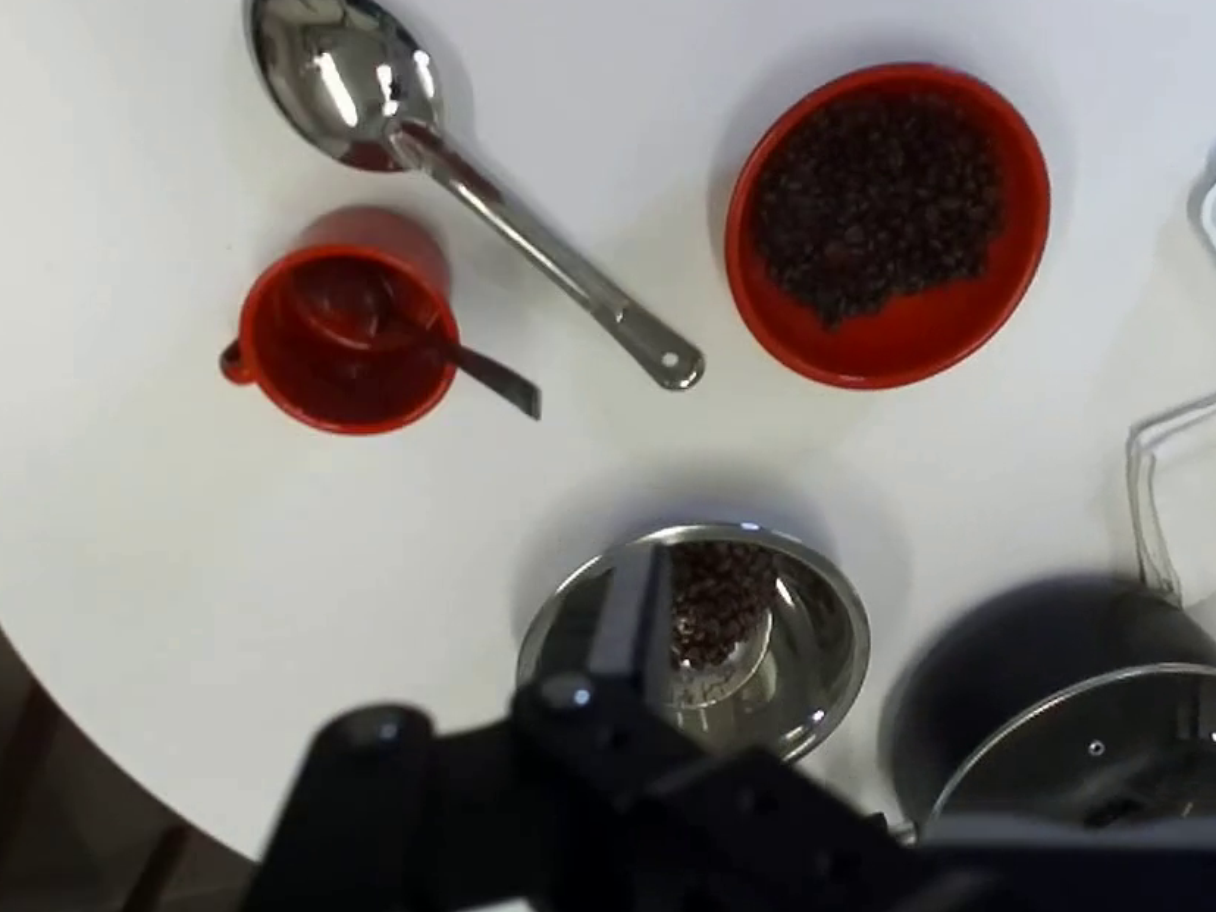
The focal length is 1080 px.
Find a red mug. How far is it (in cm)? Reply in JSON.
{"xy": [347, 312], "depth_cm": 52.5}
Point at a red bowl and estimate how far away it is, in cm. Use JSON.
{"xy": [889, 348], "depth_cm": 57.2}
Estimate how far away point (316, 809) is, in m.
0.10
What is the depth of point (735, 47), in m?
0.51
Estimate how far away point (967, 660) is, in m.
0.67
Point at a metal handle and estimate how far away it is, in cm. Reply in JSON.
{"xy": [654, 341], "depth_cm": 57.0}
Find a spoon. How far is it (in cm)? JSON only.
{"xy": [347, 69], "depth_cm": 48.0}
